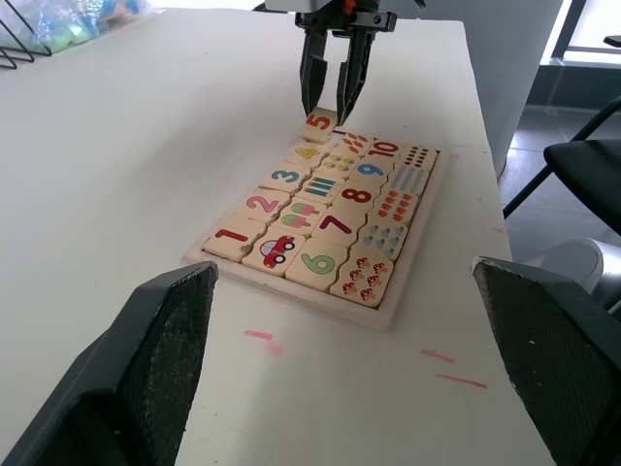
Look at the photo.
**I'm about to grab the tile located at [313, 269]. How wide is it?**
~26 mm

**What distance is the board from the camera at?**
~236 mm

**What distance is there between the tile located at [313, 269] and the board located at [335, 248]?**
~22 mm

